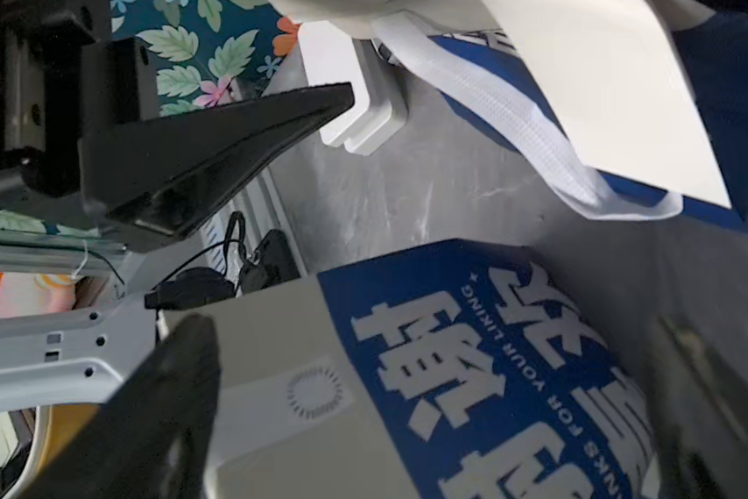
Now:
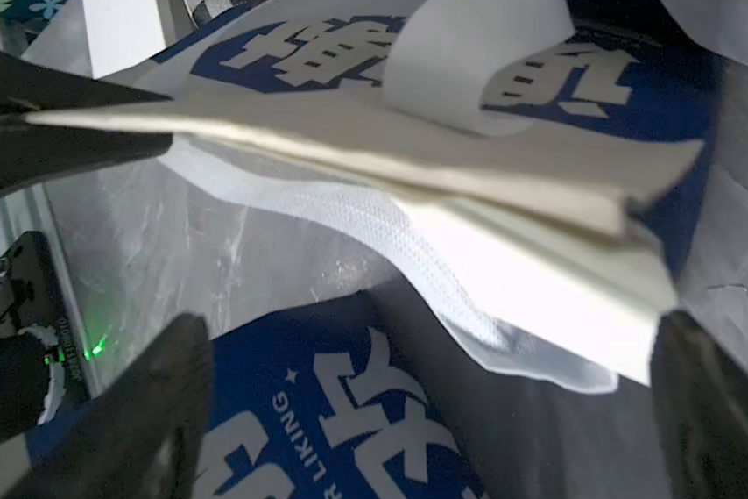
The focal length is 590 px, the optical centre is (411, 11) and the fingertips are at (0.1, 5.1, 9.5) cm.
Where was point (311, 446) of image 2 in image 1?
[491, 320]
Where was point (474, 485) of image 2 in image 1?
[619, 367]
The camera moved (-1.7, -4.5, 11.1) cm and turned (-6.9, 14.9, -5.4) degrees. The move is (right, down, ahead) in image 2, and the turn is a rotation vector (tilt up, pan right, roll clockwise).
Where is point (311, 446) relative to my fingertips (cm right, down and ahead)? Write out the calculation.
Match in image 1: (491, 320)
Lens distortion: small
Without the rotation = (491, 320) rotated by (6.9, -14.9, 5.4) degrees = (312, 234)
Shift in y = 234 - 446 = -212 px
Pixels from centre = 234 - 11 = 223 px
Depth = (focal length * move down - pixels from centre * move ahead) / shift = (590 * (-4.5) - 223 * 11.1) / (-212) = (-2655 - 2475.3) / (-212) = -5130.3 / (-212) = 24.2 cm
Right of the camera ~ -4.2 cm
Down from the camera ~ 16.7 cm
From the fingertips = (right, down, depth) - fingertips = (-4.2, 16.7, 24.2) - (0.1, 5.1, 9.5) = (-4.3, 11.6, 14.7) cm
Between the fingers? no
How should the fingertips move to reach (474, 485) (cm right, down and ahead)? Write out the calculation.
Match in image 1: (619, 367)
Lens distortion: small
Without the rotation = (619, 367) rotated by (6.9, -14.9, 5.4) degrees = (423, 272)
Shift in y = 272 - 485 = -213 px
Pixels from centre = 272 - 11 = 261 px
Depth = (focal length * move down - pixels from centre * move ahead) / shift = (590 * (-4.5) - 261 * 11.1) / (-213) = (-2655 - 2897.1) / (-213) = -5552.1 / (-213) = 26.1 cm
Right of the camera ~ 2.7 cm
Down from the camera ~ 19.6 cm
From the fingertips = (right, down, depth) - fingertips = (2.7, 19.6, 26.1) - (0.1, 5.1, 9.5) = (2.6, 14.5, 16.6) cm
Between the fingers? no
